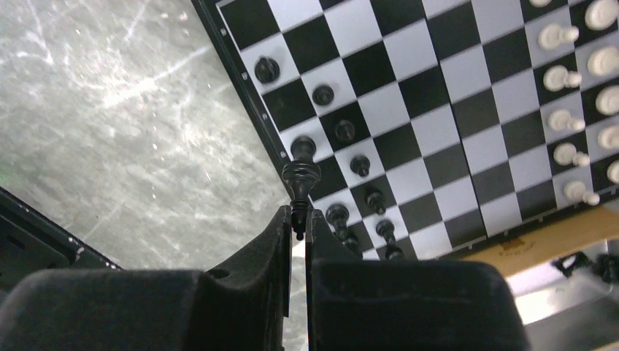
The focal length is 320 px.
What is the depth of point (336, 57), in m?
0.224
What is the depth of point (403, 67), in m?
0.228
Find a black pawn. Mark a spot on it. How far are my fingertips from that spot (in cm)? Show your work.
Where the fingertips would meet: pixel (303, 213), depth ≈ 14.9 cm
Black pawn: pixel (267, 67), depth ≈ 21.5 cm
Ahead = object depth - fingertip depth = 21.5 - 14.9 = 6.6 cm
Right of the fingertips ≈ -2.7 cm
Down from the fingertips ≈ -9.1 cm
Distance = √(ahead² + right² + down²) = √(6.6² + (-2.7)² + (-9.1)²) = 11.6 cm
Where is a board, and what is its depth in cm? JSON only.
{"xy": [433, 66], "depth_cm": 22.9}
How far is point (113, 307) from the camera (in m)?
0.032
